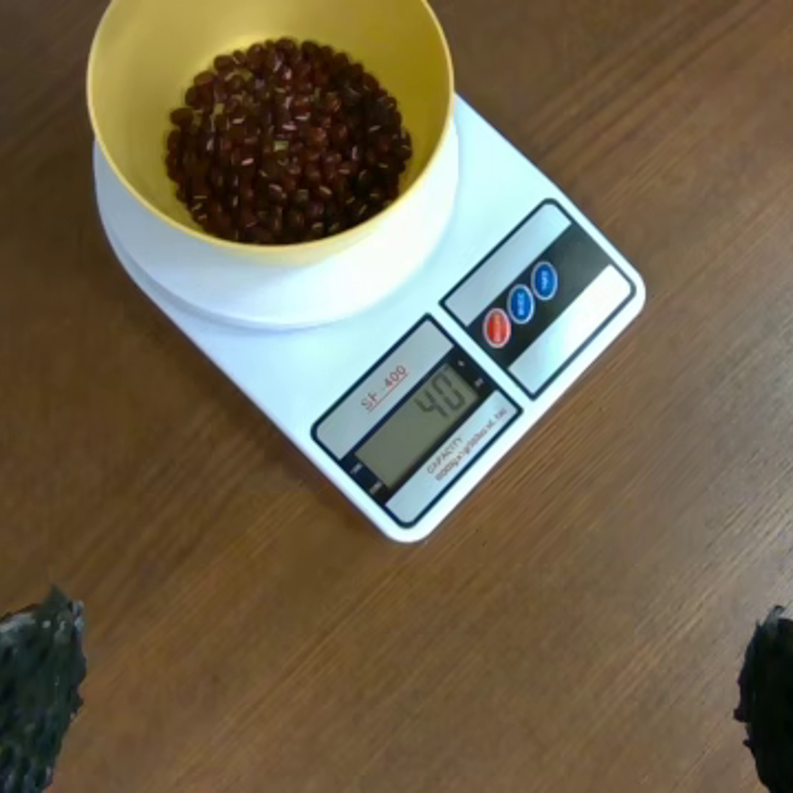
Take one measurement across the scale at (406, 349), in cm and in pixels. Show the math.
Real span ≈ 15.1 cm
Edges: (228, 375), (484, 120)
Span in the image = √((484 − 228)² + (375 − 120)²) = 361 px
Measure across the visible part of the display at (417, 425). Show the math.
Real span ≈ 5.2 cm
Edges: (372, 471), (464, 379)
Span in the image = √((464 − 372)² + (471 − 379)²) = 130 px
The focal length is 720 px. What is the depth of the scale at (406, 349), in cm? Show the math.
Depth = focal length × real span / span in the image = 720 × 15.1 / 361 = 30.1 cm
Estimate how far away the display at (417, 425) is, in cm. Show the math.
Depth = focal length × real span / span in the image = 720 × 5.2 / 130 = 28.8 cm
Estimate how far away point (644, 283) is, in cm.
32.2
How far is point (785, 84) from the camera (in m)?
0.34
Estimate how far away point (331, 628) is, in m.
0.29
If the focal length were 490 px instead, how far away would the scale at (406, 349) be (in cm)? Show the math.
Depth = focal length × real span / span in the image = 490 × 15.1 / 361 = 20.5 cm
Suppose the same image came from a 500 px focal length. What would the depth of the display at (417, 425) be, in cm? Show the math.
Depth = focal length × real span / span in the image = 500 × 5.2 / 130 = 20.0 cm
